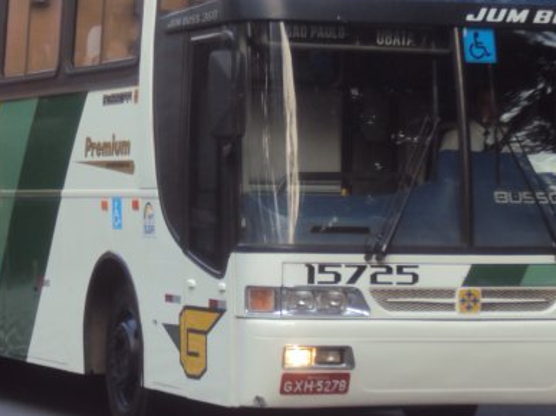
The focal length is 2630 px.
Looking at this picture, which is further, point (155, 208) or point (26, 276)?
point (26, 276)

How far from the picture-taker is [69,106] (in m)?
18.9

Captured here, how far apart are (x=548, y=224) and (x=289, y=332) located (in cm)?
181

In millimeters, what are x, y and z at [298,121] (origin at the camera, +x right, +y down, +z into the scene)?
(115, -495, 14992)

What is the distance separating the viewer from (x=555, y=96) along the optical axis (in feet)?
51.7

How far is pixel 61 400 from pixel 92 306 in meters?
3.57

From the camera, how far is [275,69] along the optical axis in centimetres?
1495

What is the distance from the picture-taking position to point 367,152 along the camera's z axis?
15170mm

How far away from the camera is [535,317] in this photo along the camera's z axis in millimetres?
15421

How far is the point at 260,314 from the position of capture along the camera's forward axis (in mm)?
14782

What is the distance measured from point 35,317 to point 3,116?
6.09ft

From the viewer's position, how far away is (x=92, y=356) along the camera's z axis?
18.5 metres

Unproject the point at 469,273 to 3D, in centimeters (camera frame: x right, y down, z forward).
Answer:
(110, 38, 1518)

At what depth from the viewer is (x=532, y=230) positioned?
50.7 feet

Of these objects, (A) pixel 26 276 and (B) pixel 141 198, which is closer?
(B) pixel 141 198

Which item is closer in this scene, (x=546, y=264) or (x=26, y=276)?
(x=546, y=264)

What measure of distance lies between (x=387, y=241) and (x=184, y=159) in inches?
67.6

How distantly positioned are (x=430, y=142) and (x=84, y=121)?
13.1 feet

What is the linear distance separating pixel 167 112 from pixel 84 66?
2341mm

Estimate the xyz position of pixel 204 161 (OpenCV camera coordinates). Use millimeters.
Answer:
(-437, -279, 15710)

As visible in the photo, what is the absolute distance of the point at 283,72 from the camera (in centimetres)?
1496
